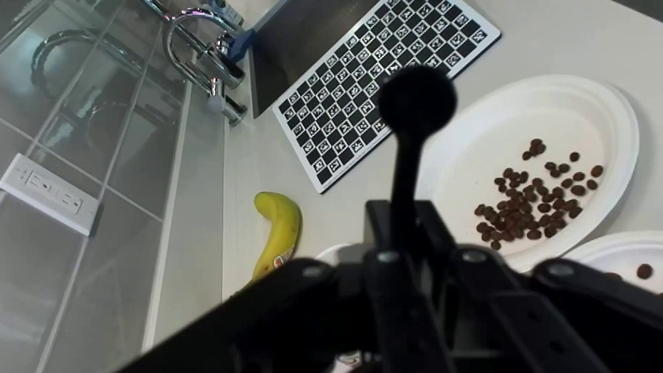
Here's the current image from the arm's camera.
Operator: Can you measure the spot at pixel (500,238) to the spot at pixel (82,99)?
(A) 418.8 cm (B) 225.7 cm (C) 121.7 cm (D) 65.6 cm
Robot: (D) 65.6 cm
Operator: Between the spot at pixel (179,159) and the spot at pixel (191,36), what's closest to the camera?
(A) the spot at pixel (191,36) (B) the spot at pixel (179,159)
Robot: (B) the spot at pixel (179,159)
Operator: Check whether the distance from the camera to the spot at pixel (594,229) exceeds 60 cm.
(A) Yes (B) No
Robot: (B) No
